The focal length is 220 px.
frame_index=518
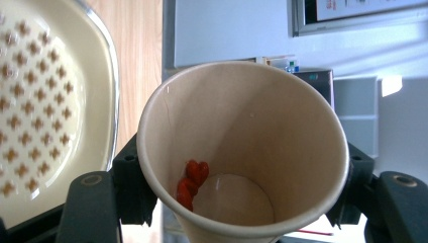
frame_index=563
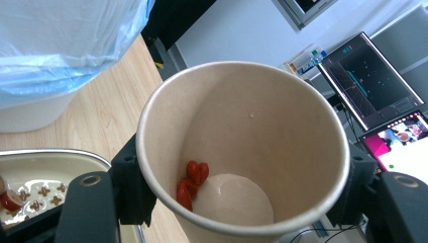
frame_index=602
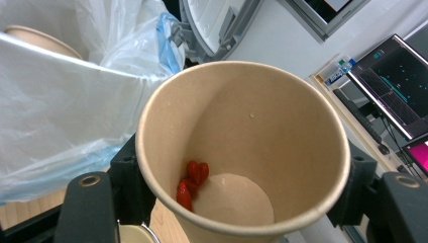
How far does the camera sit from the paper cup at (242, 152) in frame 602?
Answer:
14.3 cm
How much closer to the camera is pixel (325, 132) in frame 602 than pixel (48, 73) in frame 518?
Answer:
6.3 cm
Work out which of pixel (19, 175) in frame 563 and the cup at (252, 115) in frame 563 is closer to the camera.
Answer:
the cup at (252, 115) in frame 563
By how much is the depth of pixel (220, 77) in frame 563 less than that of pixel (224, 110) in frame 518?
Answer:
2.0 cm
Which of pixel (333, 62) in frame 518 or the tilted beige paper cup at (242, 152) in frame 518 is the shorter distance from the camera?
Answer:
the tilted beige paper cup at (242, 152) in frame 518
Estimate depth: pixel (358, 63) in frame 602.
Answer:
156.8 cm
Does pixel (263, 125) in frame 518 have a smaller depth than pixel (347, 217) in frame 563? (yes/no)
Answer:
no
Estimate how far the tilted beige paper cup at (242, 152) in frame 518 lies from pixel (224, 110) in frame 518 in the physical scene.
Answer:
3.8 cm
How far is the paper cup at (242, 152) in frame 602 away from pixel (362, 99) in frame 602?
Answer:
192.0 cm
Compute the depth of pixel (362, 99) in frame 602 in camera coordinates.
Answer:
168.1 cm
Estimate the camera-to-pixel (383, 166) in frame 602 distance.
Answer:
116.1 cm
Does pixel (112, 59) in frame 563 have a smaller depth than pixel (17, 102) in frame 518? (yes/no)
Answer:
no
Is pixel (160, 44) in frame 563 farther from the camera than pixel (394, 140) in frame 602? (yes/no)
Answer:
yes
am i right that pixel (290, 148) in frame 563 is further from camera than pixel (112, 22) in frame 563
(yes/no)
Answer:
no
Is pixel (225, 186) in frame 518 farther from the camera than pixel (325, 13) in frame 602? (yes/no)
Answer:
no
